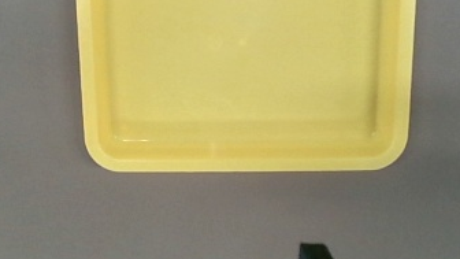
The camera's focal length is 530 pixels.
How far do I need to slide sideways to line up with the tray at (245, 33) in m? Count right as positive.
+0.079
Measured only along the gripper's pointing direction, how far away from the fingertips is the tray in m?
0.396
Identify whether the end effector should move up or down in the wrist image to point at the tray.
up
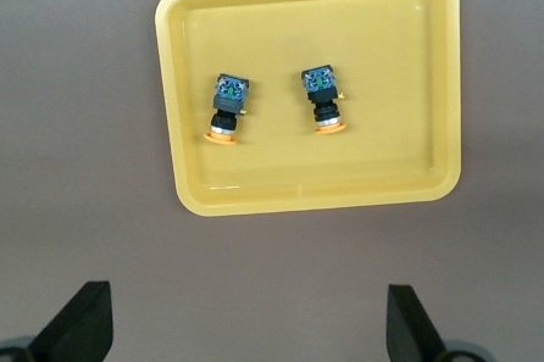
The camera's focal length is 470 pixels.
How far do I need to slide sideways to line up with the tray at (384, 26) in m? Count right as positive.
+0.128
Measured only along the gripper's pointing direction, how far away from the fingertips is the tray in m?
0.396
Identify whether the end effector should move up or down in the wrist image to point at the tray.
up
